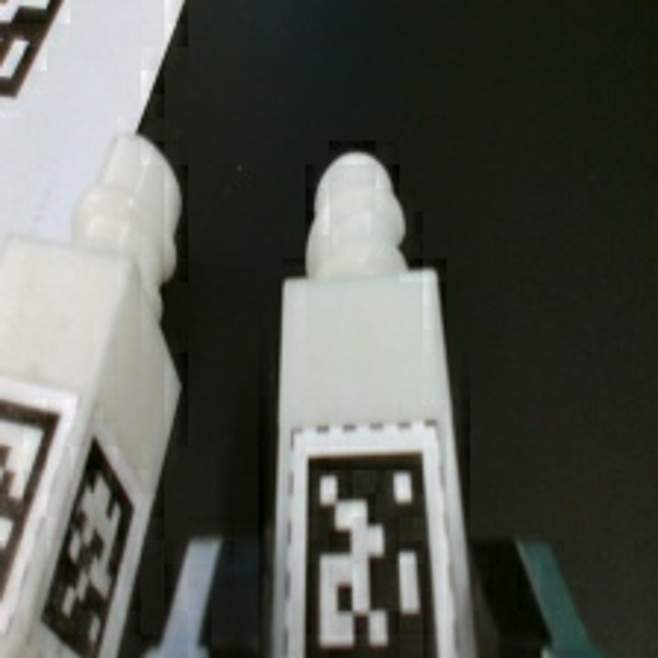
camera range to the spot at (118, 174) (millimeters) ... 115
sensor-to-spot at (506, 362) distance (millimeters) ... 119
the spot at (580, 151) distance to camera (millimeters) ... 143
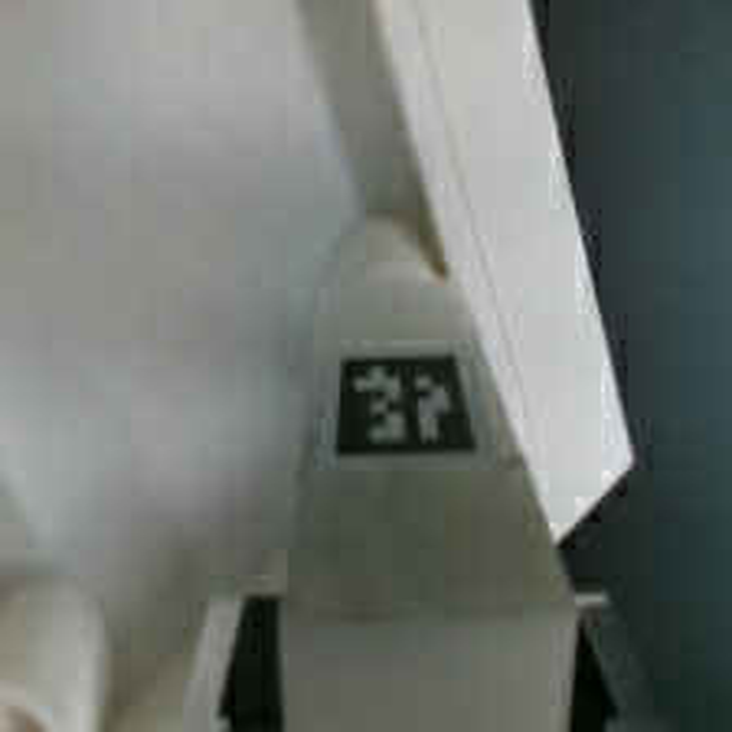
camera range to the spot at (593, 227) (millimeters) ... 144
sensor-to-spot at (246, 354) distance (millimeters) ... 145
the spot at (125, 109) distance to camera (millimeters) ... 132
